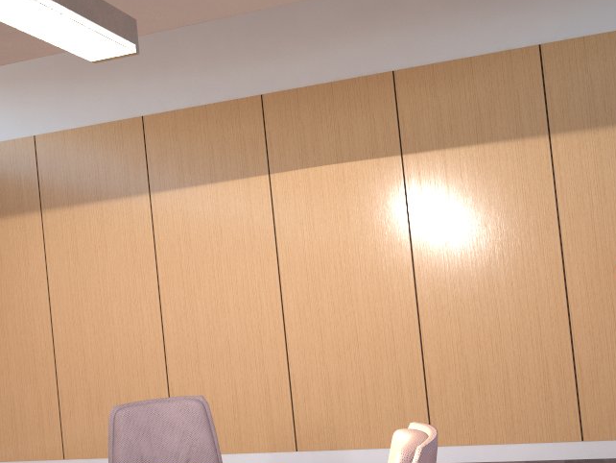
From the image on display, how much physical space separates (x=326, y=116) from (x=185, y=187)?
133 centimetres

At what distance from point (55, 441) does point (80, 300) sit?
129cm

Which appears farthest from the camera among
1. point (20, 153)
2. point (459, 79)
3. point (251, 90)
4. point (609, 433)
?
point (20, 153)

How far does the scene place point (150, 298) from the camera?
23.6 feet

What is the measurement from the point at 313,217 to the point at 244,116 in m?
1.02

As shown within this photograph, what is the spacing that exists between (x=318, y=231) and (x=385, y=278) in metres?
0.65

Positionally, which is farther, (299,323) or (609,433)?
(299,323)

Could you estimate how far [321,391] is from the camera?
6.76 metres

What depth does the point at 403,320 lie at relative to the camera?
6.61 metres

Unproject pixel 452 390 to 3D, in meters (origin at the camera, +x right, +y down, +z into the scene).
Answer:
(1.10, 1.21, 6.49)

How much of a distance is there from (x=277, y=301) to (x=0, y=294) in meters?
2.66

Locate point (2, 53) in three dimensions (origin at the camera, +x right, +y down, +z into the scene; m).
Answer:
(-1.94, -1.13, 5.35)

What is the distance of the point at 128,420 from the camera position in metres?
3.96

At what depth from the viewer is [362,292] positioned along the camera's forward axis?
6703 mm

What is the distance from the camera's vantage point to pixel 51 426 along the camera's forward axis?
742 cm

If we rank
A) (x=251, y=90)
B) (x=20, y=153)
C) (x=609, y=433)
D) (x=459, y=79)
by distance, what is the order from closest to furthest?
(x=609, y=433), (x=459, y=79), (x=251, y=90), (x=20, y=153)

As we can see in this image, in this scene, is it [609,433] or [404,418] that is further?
[404,418]

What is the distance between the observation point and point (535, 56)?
21.1 ft

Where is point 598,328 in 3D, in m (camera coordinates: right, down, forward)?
(2.09, 0.70, 6.22)

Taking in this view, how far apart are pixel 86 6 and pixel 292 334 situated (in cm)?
424

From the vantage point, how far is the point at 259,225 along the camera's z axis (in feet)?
22.8

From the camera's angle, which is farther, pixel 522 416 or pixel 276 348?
pixel 276 348

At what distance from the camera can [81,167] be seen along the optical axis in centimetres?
743
